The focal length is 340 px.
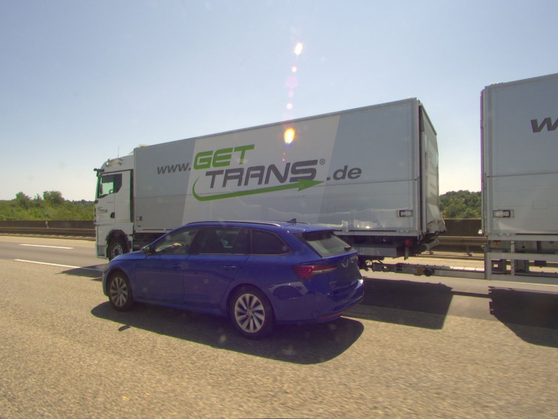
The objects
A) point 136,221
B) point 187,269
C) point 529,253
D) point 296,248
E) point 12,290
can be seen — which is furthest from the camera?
point 136,221

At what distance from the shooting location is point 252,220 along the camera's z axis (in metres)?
5.55

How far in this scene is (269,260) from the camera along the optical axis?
421cm

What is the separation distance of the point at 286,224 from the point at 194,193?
5265mm

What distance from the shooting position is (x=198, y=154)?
361 inches

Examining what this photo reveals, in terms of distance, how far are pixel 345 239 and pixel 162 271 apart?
2.72m

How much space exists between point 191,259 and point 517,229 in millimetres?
5311

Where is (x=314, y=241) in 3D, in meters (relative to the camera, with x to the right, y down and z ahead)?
(0.45, 0.39, 4.31)

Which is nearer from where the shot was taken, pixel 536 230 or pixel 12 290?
pixel 536 230

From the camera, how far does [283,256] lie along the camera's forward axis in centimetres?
418

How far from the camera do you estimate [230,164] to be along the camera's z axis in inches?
341

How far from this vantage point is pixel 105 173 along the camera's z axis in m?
11.4

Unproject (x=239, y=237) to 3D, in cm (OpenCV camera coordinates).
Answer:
(-53, 35, 451)

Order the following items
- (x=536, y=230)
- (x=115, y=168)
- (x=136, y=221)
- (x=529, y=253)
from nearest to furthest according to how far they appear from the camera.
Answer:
(x=536, y=230) < (x=529, y=253) < (x=136, y=221) < (x=115, y=168)

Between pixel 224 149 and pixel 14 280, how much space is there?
6144 millimetres

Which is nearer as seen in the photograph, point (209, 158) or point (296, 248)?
point (296, 248)

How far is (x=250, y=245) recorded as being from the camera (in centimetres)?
457

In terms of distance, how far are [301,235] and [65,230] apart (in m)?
29.6

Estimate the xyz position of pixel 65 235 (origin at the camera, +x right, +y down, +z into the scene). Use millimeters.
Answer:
(-17706, 2059, 28103)

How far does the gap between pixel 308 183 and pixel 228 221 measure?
3.04 m

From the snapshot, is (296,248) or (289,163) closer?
(296,248)

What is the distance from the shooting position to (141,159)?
33.9 feet

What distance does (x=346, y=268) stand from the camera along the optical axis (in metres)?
4.26
